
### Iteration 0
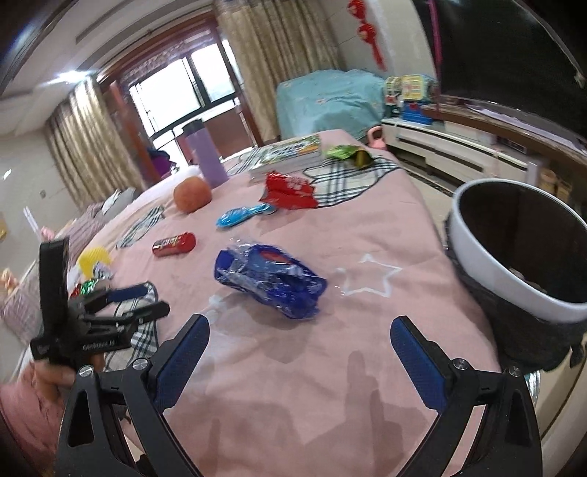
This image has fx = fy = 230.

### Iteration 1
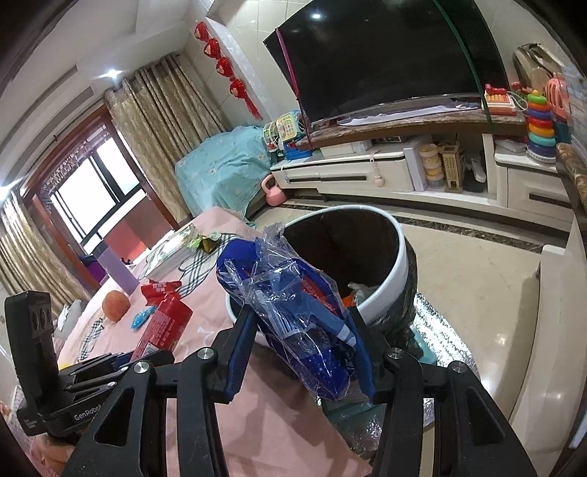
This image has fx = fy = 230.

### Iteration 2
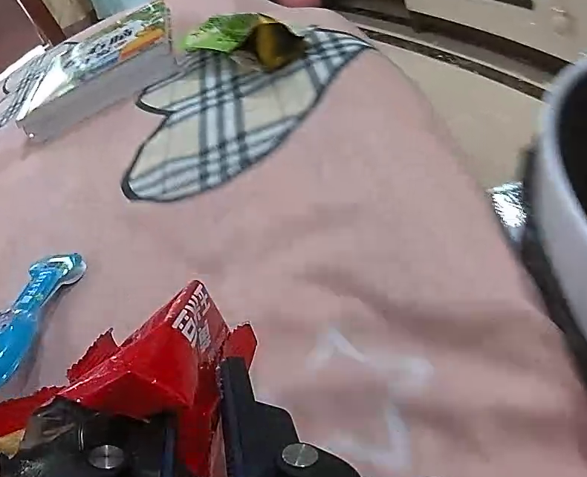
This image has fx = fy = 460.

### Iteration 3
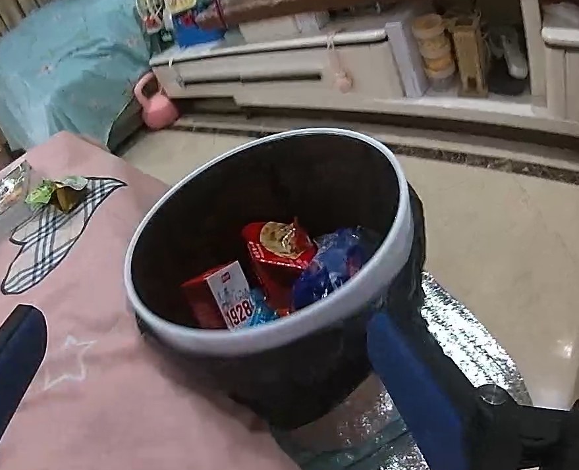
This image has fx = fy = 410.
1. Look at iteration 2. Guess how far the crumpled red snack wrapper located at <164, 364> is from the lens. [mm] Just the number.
87
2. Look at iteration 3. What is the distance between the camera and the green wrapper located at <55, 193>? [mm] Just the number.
420
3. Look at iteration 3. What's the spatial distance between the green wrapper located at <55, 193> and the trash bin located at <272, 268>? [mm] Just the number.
281
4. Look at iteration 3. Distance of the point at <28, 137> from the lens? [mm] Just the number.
1779
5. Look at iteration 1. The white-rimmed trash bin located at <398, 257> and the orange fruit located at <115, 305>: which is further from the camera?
orange fruit
